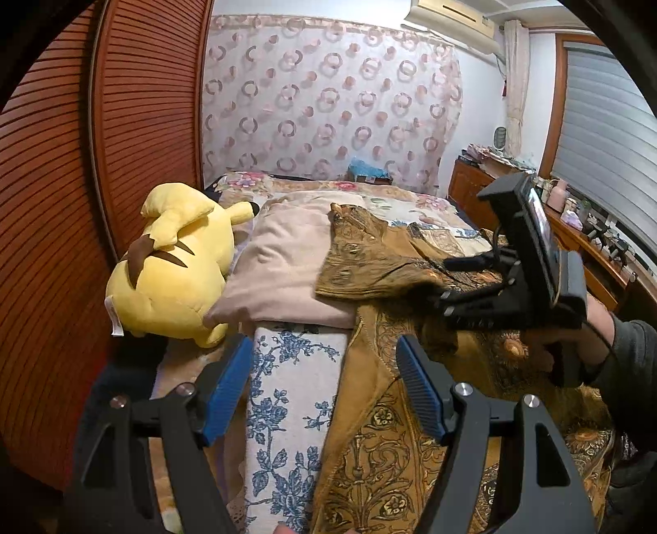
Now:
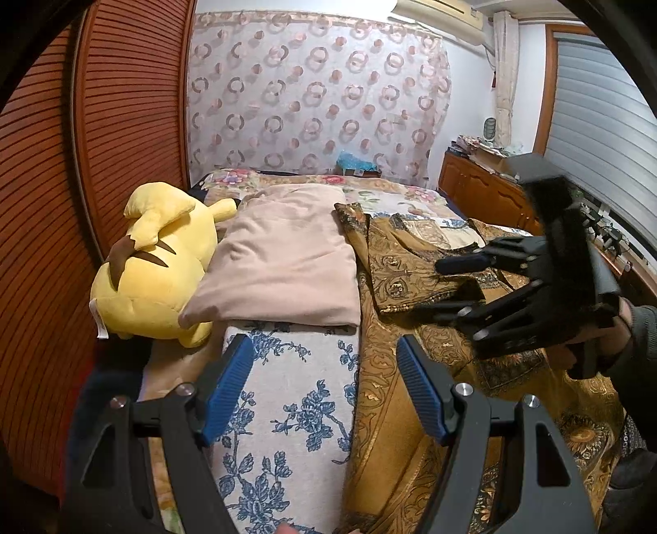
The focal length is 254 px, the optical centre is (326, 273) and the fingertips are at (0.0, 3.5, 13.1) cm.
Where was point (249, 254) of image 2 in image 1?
[277, 258]
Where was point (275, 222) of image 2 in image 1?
[301, 228]
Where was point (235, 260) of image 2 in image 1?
[263, 263]
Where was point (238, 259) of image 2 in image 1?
[266, 263]
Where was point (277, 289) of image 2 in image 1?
[306, 293]
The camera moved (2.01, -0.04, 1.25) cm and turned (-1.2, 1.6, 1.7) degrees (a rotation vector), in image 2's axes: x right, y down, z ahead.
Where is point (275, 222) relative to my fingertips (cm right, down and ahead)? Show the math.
In image 1: (301, 228)
Lens distortion: too large to triangulate
Estimated depth: about 29.8 cm
Right of the camera: about -6.1 cm
Down from the camera: about -6.2 cm
Offset = (right, down, depth) - fingertips = (-6.1, -6.2, 29.8) - (0.0, 3.5, 13.1) = (-6.1, -9.7, 16.7) cm
Would the fingertips close on that exact spot? no
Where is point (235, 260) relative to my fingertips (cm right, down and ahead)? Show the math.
In image 1: (263, 263)
Lens distortion: too large to triangulate
Estimated depth: about 25.4 cm
Right of the camera: about -9.6 cm
Down from the camera: about -1.4 cm
Offset = (right, down, depth) - fingertips = (-9.6, -1.4, 25.4) - (0.0, 3.5, 13.1) = (-9.6, -4.9, 12.3) cm
Would the fingertips close on that exact spot? no
